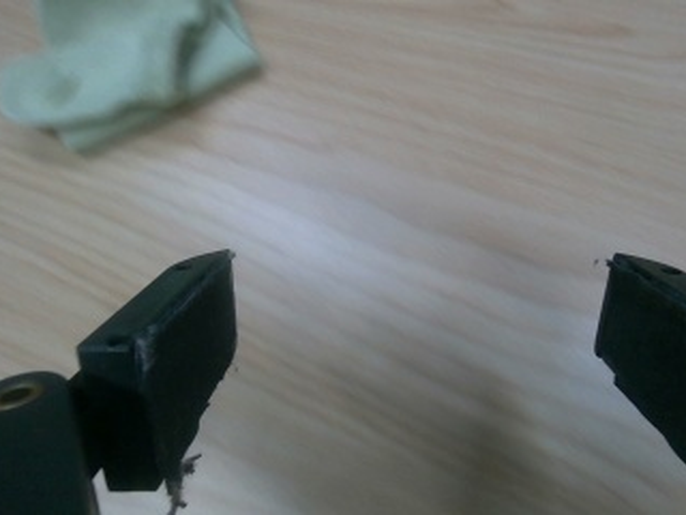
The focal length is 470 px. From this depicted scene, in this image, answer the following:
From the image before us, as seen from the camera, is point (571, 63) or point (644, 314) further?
point (571, 63)

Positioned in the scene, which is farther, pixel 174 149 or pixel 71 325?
pixel 174 149

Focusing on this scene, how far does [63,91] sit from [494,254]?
17.4 cm

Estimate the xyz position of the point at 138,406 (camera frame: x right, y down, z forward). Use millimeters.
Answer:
(-28, 21, 66)

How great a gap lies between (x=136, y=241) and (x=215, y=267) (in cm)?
8.6

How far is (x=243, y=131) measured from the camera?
17.7 centimetres

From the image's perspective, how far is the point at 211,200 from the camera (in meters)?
0.165

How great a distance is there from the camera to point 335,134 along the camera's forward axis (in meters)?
0.173

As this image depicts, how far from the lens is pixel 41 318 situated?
15.2 centimetres

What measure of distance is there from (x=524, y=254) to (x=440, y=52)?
0.093 m

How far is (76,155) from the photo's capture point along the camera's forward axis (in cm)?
18.1

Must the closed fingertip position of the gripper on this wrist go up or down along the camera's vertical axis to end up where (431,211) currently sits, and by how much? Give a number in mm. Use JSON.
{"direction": "up", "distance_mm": 22}

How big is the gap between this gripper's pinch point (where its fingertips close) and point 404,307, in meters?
0.031

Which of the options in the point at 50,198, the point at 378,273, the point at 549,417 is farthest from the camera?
the point at 50,198

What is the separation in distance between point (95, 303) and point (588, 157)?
172mm

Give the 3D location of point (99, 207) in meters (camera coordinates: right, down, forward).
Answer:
(-0.085, -0.018, 0.169)

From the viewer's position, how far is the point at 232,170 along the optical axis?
0.170 metres

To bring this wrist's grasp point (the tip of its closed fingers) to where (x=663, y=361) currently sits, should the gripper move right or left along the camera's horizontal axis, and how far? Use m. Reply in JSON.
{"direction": "right", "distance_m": 0.038}

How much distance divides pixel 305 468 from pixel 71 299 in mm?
93

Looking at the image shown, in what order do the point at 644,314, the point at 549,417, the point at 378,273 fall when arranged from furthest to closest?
1. the point at 378,273
2. the point at 549,417
3. the point at 644,314

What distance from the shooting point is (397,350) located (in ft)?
0.445

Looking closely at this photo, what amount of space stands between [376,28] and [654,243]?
13.6 centimetres

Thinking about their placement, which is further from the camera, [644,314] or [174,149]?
[174,149]

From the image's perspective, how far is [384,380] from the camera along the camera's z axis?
13.2cm

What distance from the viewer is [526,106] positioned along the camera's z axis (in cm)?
17.0

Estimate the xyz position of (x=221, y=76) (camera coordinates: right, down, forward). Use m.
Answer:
(-0.048, -0.073, 0.191)

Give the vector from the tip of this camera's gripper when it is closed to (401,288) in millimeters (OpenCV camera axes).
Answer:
(3, 3, 32)
